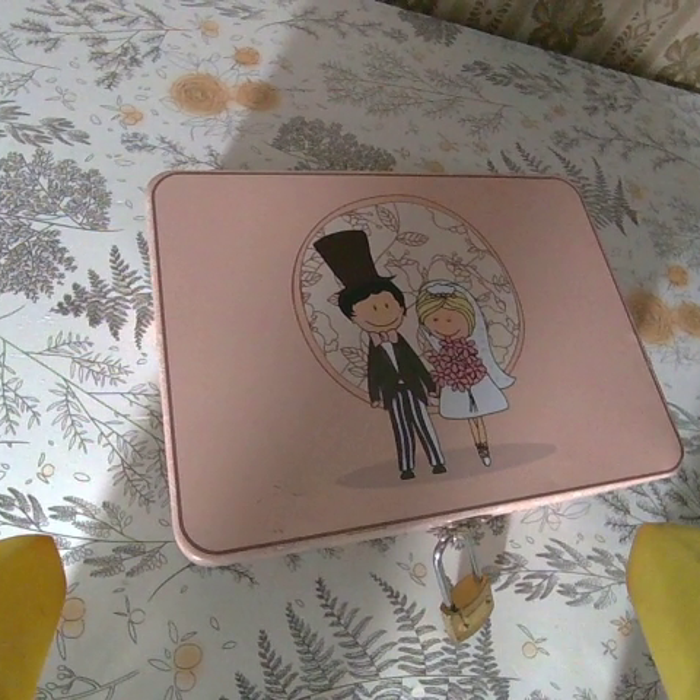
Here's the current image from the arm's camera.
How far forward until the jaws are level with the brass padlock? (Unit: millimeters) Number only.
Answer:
132
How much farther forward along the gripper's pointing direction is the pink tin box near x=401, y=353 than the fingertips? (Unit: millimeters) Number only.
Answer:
165
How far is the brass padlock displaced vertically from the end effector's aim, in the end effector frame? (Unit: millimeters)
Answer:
166 down
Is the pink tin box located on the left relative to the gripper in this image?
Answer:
No
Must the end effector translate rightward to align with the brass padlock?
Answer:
Yes
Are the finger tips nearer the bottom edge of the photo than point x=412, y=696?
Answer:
No
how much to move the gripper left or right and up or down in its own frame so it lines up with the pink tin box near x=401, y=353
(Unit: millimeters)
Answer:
29 right, 43 down
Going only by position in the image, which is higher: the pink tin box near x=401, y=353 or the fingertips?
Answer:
The pink tin box near x=401, y=353
